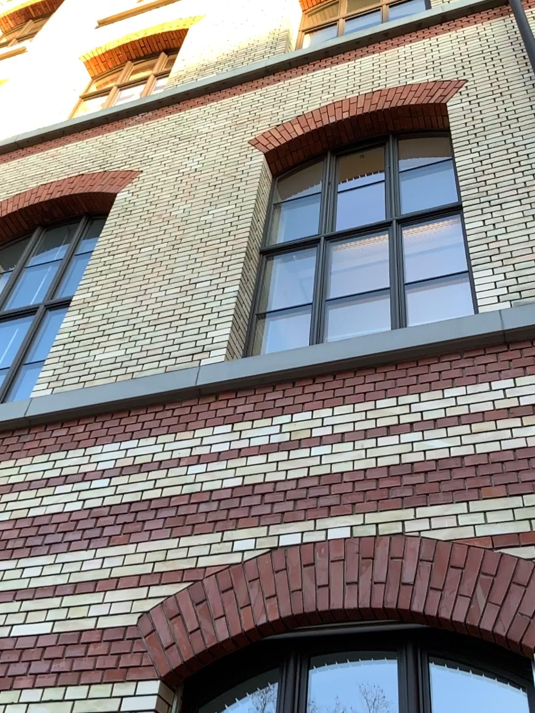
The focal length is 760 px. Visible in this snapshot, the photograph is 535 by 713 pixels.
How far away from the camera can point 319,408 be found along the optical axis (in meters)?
4.48

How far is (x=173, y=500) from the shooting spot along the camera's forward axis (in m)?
4.36

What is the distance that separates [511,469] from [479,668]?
950 mm

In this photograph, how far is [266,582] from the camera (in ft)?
12.3

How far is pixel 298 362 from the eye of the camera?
4.75 m

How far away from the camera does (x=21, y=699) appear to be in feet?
12.3

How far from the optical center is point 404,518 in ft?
12.3

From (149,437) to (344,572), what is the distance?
5.68 feet

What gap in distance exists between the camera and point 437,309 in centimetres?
483

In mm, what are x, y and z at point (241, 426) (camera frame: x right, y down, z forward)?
(-158, 425, 4596)

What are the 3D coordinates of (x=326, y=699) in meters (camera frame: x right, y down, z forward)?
(0.36, 2.09, 4.58)

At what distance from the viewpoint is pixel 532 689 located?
311cm

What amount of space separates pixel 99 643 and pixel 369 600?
54.7 inches

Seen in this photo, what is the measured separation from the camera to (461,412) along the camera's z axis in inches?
161

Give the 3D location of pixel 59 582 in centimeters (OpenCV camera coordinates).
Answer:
(-114, 125, 420)
